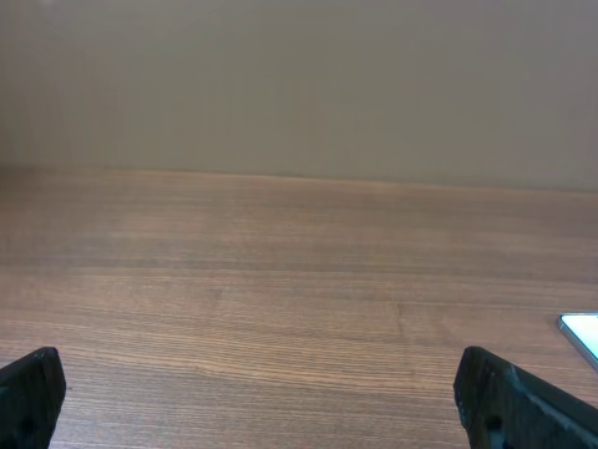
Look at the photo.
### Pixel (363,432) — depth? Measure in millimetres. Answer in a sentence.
The estimated depth of pixel (363,432) from the camera is 273 millimetres.

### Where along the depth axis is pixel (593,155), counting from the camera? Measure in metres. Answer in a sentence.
Relative to the camera, pixel (593,155) sits at a depth of 0.622 metres.

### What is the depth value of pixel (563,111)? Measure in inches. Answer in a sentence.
The distance from the camera to pixel (563,111) is 23.3 inches.

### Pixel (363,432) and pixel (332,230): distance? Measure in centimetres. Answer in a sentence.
The estimated distance from pixel (332,230) to pixel (363,432) is 26.7 centimetres.

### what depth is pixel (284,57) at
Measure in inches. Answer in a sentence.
Along the camera's viewing axis, pixel (284,57) is 22.1 inches out.

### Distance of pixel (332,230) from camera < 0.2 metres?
No

